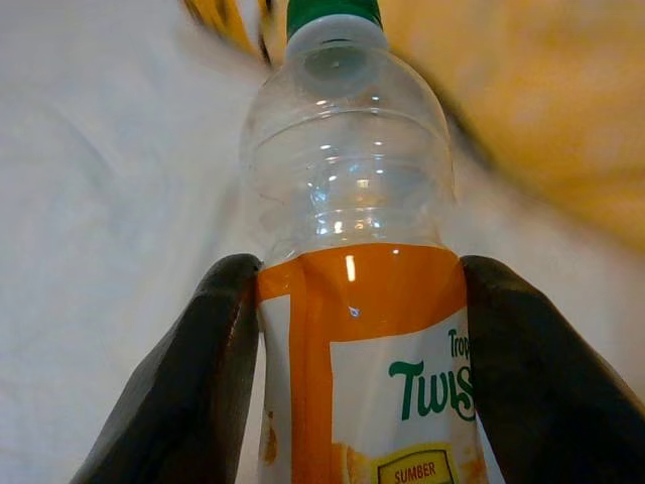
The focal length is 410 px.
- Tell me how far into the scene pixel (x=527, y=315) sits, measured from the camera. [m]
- 0.070m
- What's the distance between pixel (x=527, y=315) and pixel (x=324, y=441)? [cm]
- 4.1cm
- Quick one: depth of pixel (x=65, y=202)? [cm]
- 23.3cm
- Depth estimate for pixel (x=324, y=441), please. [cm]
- 7.0cm
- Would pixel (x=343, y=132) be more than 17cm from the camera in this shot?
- No
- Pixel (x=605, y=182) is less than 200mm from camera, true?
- Yes
